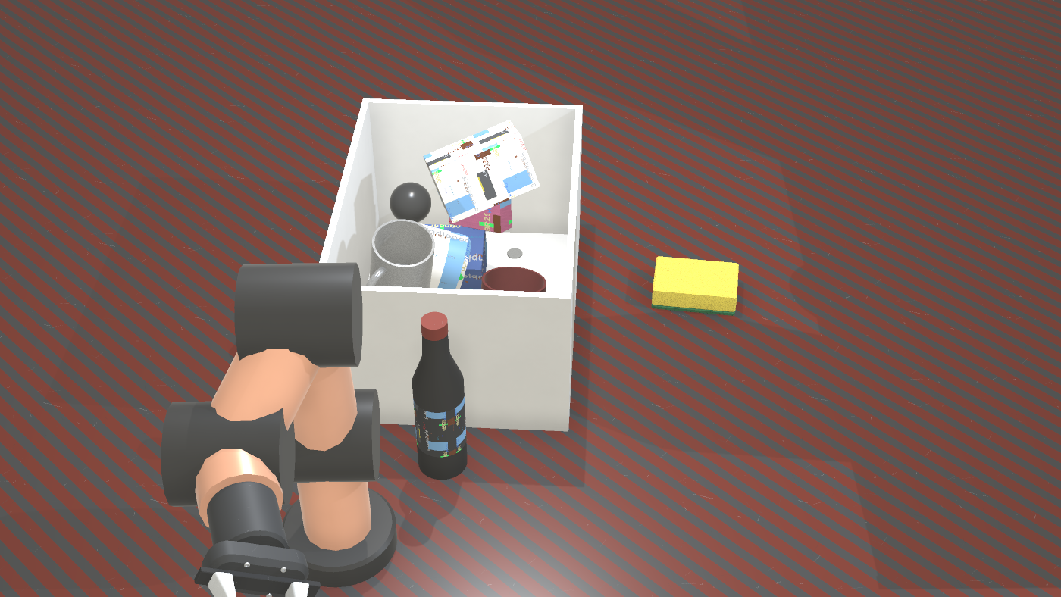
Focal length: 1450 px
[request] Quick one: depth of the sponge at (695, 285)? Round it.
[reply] about 2.0 meters
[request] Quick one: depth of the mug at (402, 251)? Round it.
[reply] about 1.8 meters
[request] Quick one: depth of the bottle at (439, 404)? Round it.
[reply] about 1.7 meters
